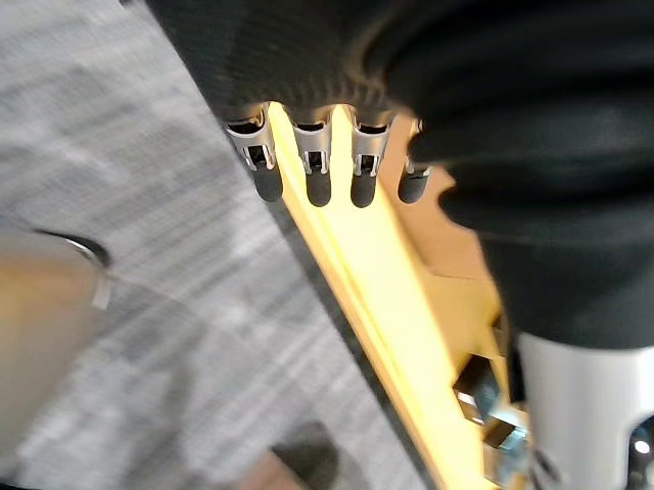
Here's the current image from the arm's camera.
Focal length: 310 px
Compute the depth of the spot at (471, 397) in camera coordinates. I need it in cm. 61.3 cm
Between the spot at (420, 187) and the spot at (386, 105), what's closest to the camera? The spot at (386, 105)
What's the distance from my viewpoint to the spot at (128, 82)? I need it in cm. 47.5 cm
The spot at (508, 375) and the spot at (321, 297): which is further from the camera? The spot at (321, 297)
